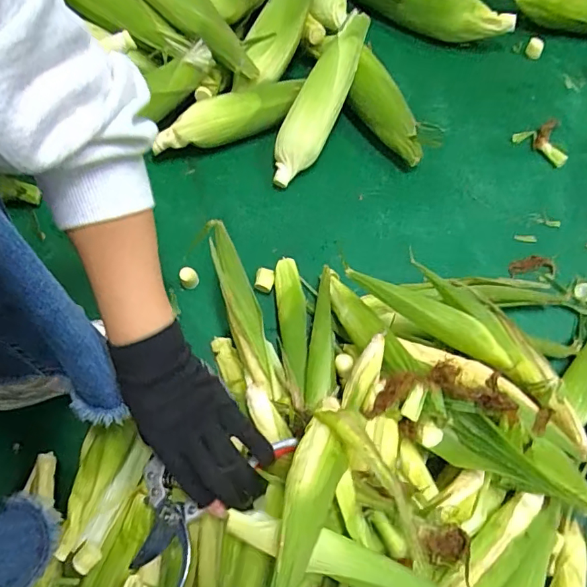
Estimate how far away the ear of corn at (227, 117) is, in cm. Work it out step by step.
Edges: (156, 138), (296, 97)
True size ≈ 21.3 cm
Size in pixels = √((296 - 156)² + (138 - 97)²) = 146 px
Focal length ≈ 480 px
Depth = focal length × true size / size in pixels = 480 × 21.3 / 146 = 70.0 cm
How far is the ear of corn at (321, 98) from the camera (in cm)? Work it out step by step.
Edges: (364, 13), (277, 187)
True size ≈ 27.3 cm
Size in pixels = √((364 - 277)² + (187 - 13)²) = 195 px
Depth = focal length × true size / size in pixels = 480 × 27.3 / 195 = 67.2 cm
